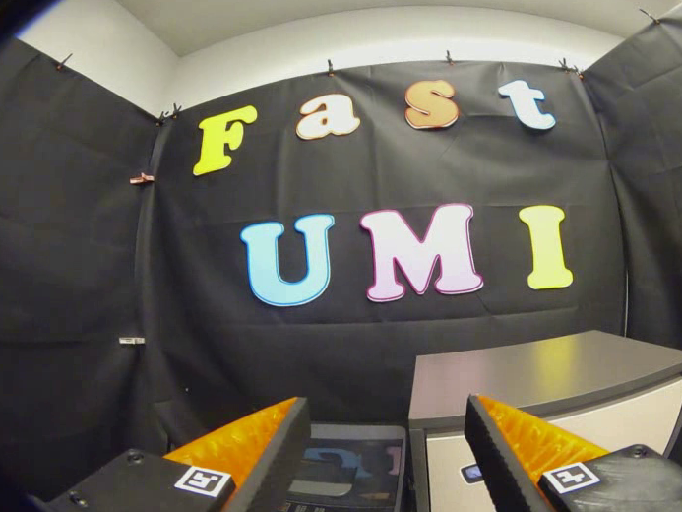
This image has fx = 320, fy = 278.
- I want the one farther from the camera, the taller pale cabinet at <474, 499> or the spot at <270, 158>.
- The spot at <270, 158> is the more distant one.
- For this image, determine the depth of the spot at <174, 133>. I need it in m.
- The spot at <174, 133> sits about 1.298 m away.
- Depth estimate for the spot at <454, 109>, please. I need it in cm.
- Maybe 102.1 cm.
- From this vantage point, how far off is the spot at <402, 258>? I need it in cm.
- The spot at <402, 258> sits about 94.8 cm away.
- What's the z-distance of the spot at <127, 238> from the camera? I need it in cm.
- Estimated at 110.9 cm.
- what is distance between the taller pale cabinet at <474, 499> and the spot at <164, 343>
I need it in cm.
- ~118.8 cm
